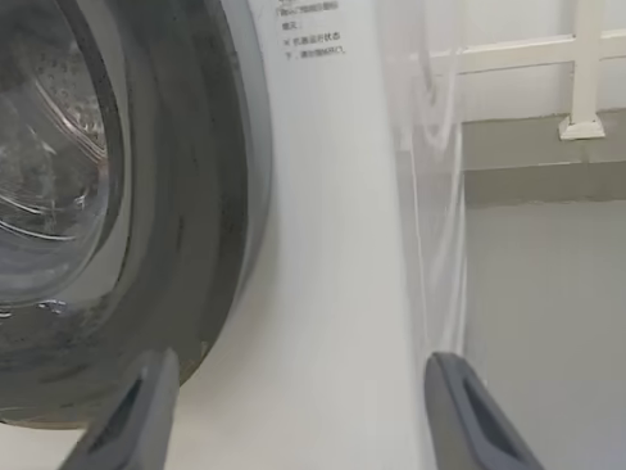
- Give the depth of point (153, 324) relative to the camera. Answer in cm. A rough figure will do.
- Approximately 36cm.
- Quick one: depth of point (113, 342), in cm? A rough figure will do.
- Approximately 38cm.
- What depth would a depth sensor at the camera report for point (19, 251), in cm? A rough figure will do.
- Approximately 47cm.
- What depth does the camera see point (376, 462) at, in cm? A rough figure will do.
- Approximately 42cm.
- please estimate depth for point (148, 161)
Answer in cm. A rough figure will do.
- Approximately 31cm.
